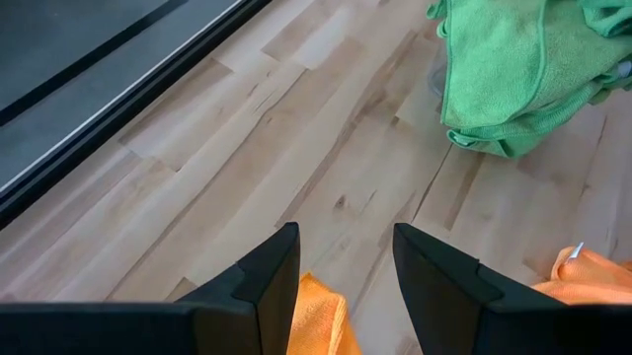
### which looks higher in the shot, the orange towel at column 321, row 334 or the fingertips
the fingertips

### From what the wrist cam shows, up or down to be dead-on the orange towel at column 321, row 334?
down

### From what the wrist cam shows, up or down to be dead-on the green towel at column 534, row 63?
up

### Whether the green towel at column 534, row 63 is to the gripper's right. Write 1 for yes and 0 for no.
1

